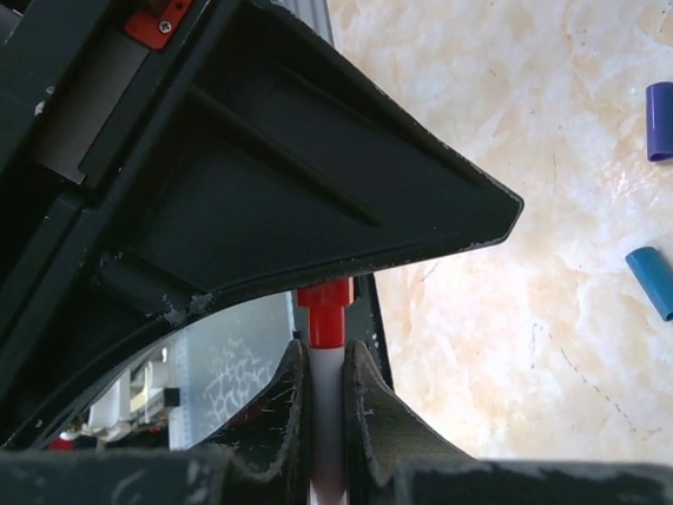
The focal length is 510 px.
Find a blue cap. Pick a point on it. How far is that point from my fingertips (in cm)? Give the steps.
Where the fingertips would meet: pixel (334, 351), depth ≈ 14.9 cm
Blue cap: pixel (665, 103), depth ≈ 20.6 cm
Ahead = object depth - fingertip depth = 20.6 - 14.9 = 5.7 cm
Right of the fingertips ≈ 13.3 cm
Down from the fingertips ≈ -9.3 cm
Distance = √(ahead² + right² + down²) = √(5.7² + 13.3² + (-9.3)²) = 17.2 cm
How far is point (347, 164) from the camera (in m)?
0.113
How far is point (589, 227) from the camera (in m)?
0.240
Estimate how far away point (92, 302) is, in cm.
9.8
